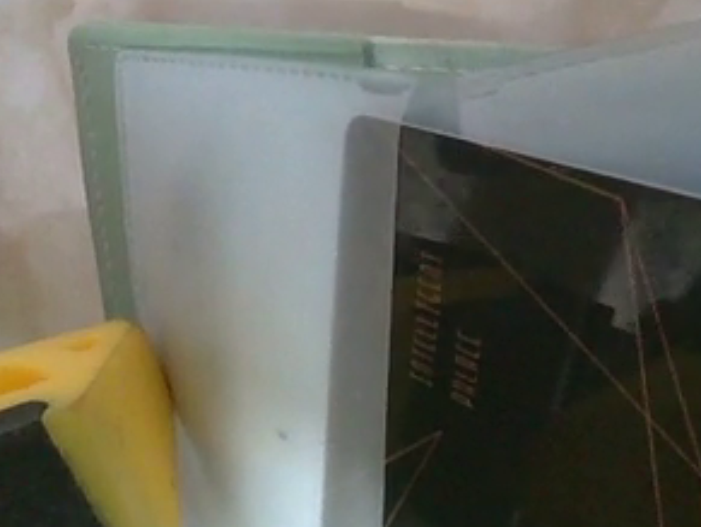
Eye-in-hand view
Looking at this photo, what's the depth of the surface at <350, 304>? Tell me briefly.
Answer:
Roughly 0.11 metres.
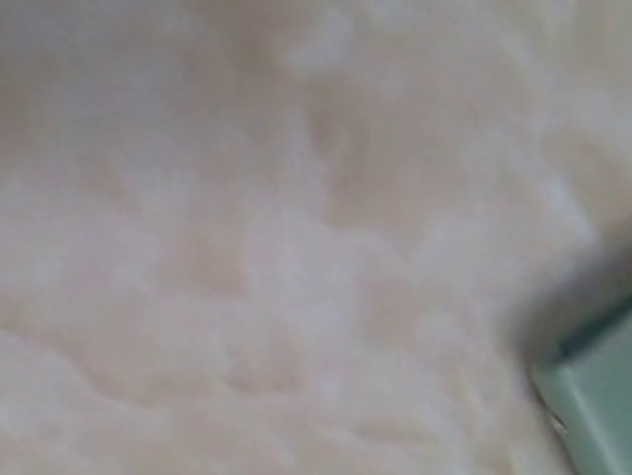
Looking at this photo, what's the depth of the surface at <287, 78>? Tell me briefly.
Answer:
Roughly 0.23 metres.
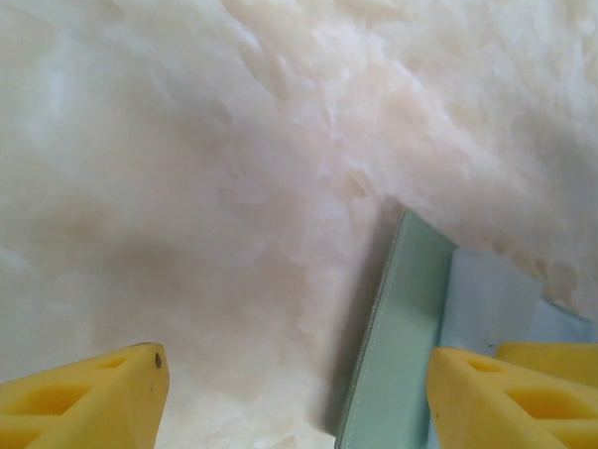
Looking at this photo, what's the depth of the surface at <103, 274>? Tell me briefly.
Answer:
Roughly 0.13 metres.
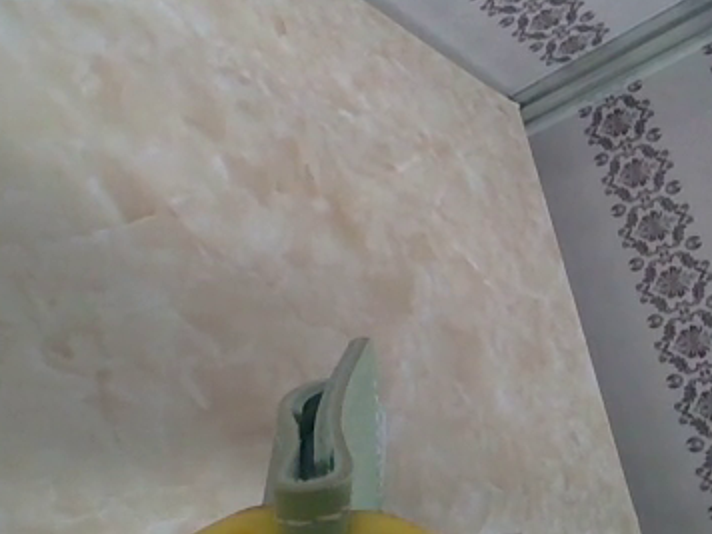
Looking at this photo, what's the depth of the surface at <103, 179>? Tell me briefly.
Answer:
Roughly 0.35 metres.
